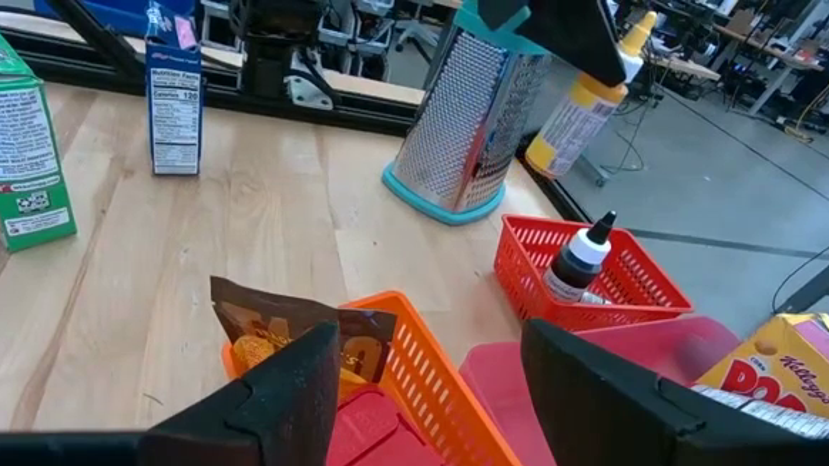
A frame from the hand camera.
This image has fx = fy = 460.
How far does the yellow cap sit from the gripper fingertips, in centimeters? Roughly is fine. 29
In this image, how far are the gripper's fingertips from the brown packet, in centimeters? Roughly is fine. 10
